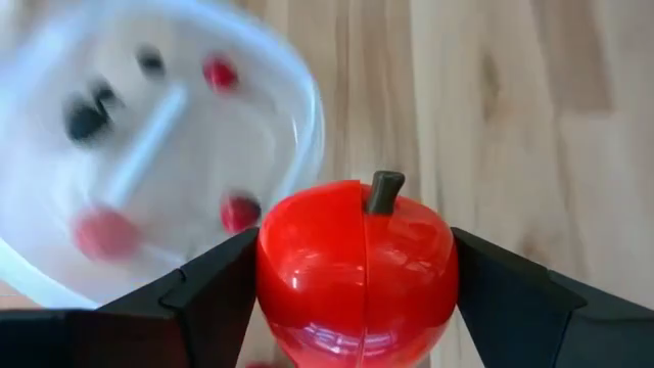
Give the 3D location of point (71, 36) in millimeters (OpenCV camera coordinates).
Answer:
(-180, -105, 227)

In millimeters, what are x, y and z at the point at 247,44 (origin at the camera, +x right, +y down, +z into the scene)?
(-56, -97, 224)

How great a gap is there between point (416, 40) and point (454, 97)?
48 millimetres

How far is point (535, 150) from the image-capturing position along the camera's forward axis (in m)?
0.208

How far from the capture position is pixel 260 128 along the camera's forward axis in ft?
0.695

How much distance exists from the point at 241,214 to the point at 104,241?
0.077 meters

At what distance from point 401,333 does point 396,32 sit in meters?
0.207

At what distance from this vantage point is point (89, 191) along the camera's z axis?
203mm

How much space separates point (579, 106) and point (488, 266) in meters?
0.196

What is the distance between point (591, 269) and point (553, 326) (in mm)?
172

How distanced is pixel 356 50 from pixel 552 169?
0.483 feet

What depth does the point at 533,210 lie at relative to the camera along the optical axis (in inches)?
7.85

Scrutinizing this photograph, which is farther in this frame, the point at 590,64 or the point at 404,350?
the point at 590,64

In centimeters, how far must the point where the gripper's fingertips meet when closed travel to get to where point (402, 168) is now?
10.7

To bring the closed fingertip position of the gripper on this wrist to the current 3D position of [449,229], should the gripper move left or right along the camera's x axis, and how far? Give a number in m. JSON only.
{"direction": "right", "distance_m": 0.023}

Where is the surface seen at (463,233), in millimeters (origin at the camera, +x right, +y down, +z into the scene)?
(41, 14, 100)

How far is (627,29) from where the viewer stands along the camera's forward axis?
0.227m

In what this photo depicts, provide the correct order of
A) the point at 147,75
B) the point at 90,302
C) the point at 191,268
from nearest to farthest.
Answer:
the point at 191,268 < the point at 90,302 < the point at 147,75

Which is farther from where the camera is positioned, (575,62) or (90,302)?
(575,62)

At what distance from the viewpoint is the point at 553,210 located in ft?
0.654

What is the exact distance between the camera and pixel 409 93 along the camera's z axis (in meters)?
0.217

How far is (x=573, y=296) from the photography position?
2.48 inches

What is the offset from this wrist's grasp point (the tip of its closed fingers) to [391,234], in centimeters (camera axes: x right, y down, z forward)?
(0.5, -0.7, -2.7)

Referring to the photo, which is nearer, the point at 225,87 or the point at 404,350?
the point at 404,350

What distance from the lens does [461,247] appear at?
0.093 meters

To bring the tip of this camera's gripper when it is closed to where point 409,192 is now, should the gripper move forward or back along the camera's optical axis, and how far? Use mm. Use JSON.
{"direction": "forward", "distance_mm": 93}

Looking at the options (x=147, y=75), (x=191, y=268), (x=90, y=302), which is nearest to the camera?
(x=191, y=268)
